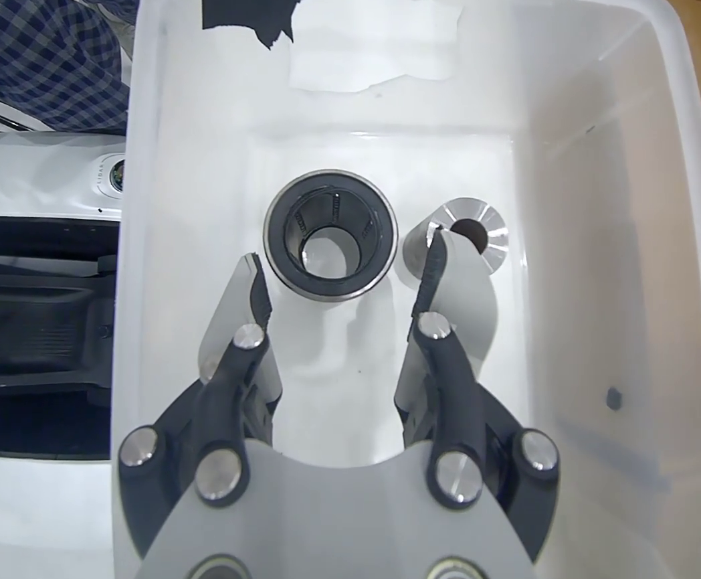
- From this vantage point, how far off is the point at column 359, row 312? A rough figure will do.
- The point at column 359, row 312 appears at a camera distance of 0.19 metres.
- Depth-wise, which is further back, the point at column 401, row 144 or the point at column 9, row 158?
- Between the point at column 401, row 144 and the point at column 9, row 158, the greater distance from the camera belongs to the point at column 9, row 158.
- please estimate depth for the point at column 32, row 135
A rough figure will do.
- The camera is separated from the point at column 32, row 135 by 0.41 metres.
